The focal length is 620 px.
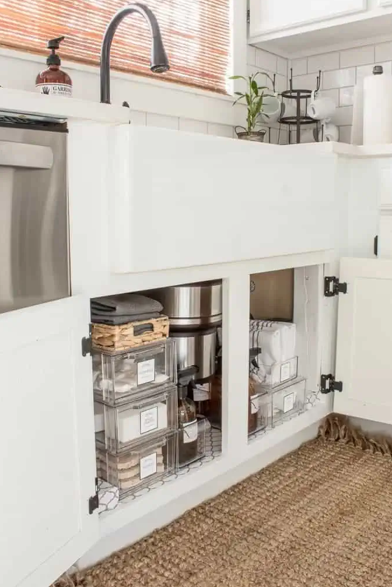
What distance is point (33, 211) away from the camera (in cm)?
131

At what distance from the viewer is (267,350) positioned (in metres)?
2.18

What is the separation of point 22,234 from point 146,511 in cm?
82

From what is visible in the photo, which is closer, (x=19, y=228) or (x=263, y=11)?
(x=19, y=228)

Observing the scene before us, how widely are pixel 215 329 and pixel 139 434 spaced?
19.3 inches

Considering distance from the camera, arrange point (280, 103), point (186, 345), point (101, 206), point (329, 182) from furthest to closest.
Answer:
point (280, 103)
point (329, 182)
point (186, 345)
point (101, 206)

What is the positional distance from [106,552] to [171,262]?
782mm

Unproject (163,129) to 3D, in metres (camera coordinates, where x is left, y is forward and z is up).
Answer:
(0.08, 1.56, 0.41)

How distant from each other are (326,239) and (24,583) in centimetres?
155

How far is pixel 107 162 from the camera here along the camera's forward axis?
147 cm

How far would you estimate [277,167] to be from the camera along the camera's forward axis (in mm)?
1973

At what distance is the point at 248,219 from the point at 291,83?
132 centimetres

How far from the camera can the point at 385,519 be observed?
1.85 metres

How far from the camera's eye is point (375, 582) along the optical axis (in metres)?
1.54

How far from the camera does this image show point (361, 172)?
2436 mm

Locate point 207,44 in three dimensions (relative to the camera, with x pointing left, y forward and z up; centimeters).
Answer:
(-5, 258, 103)

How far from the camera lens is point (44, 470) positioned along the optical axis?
1.29m

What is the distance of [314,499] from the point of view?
1.97 m

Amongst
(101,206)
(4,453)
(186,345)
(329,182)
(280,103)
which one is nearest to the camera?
(4,453)

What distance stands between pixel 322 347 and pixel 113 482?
3.52 feet

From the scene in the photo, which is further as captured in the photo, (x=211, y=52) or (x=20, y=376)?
(x=211, y=52)

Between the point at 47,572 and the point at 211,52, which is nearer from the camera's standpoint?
the point at 47,572

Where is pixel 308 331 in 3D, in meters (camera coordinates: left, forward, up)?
(-0.44, 2.41, -0.15)
